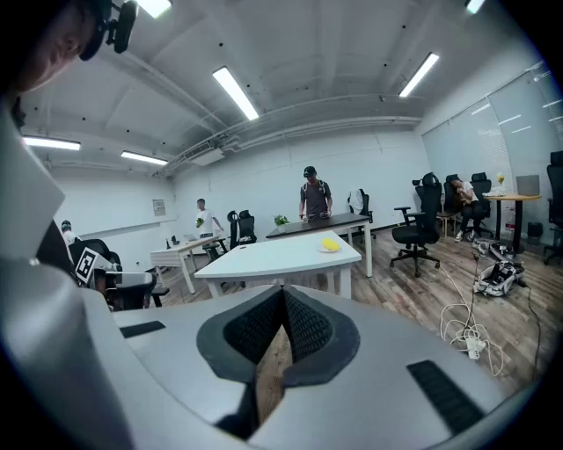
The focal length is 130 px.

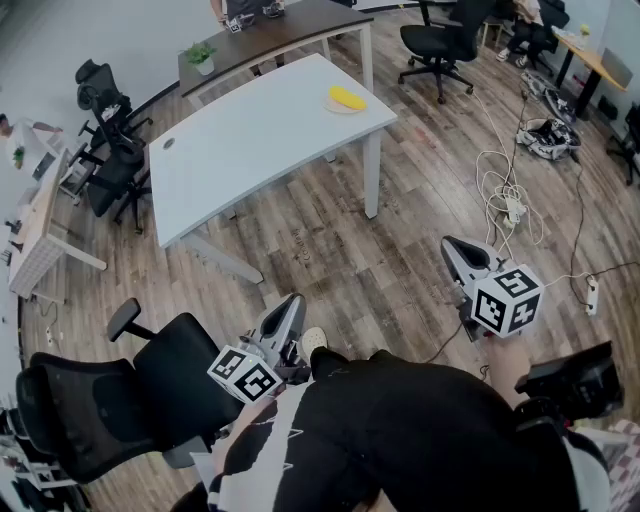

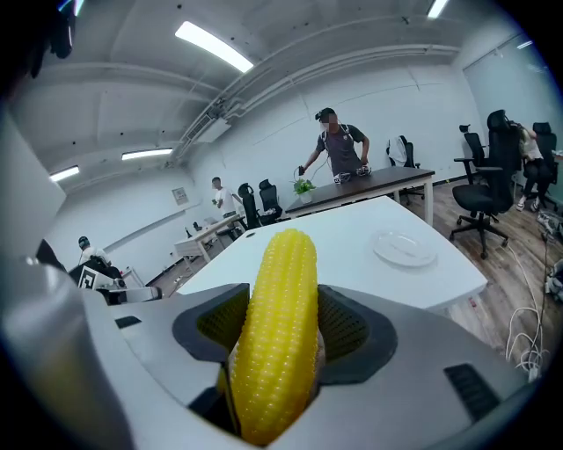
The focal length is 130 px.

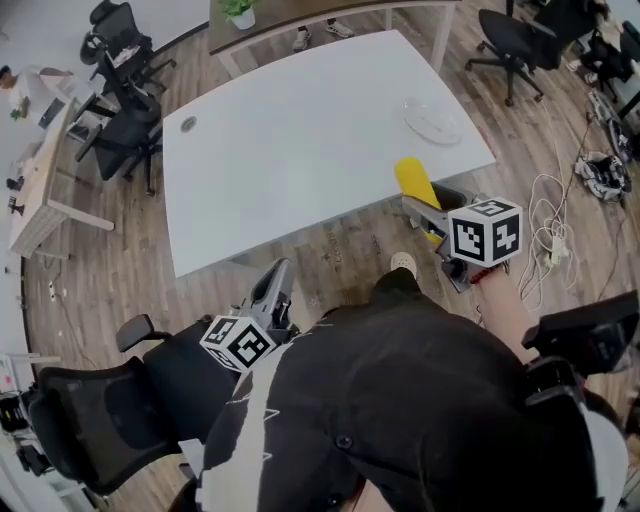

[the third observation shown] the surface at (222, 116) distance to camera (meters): 2.57
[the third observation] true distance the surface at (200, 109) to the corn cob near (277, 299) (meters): 4.31
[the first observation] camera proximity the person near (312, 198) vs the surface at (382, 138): person near (312, 198)
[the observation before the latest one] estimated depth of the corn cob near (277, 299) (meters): 0.08
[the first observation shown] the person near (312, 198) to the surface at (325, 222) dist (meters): 0.65
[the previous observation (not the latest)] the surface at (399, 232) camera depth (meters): 0.31
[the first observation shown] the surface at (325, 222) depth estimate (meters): 1.63
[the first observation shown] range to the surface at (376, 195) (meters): 3.06
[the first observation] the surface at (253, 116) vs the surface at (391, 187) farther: surface at (391, 187)
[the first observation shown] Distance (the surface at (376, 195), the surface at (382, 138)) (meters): 1.68
